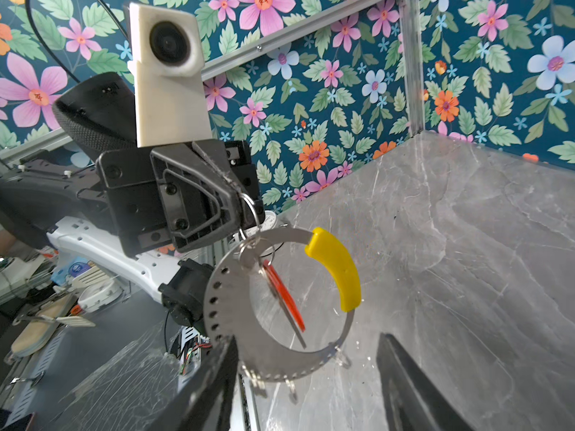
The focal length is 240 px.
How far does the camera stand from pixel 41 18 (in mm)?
480

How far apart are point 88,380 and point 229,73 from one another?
698 mm

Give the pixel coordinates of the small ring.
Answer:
[249, 213]

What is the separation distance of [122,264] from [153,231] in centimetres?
29.5

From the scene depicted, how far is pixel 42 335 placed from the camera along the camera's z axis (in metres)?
0.677

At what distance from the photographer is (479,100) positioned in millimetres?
578

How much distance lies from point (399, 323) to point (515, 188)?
0.372 metres

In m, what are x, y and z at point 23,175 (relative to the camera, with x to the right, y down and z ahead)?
(-0.326, -0.048, 0.329)

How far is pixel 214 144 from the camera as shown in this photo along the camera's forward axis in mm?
164

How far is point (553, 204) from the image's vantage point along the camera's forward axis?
40.5 cm

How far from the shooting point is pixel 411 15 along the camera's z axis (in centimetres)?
63.5

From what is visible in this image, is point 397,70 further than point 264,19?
Yes

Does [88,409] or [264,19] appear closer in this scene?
[88,409]

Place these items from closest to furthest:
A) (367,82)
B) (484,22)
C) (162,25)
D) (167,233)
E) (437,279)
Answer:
(162,25) < (167,233) < (437,279) < (484,22) < (367,82)

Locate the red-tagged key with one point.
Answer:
(283, 295)

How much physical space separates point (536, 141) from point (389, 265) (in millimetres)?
441

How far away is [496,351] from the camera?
299mm

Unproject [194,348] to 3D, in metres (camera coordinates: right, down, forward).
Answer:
(-0.168, 0.230, 0.469)

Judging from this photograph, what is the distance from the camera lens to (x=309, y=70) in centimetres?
65.2
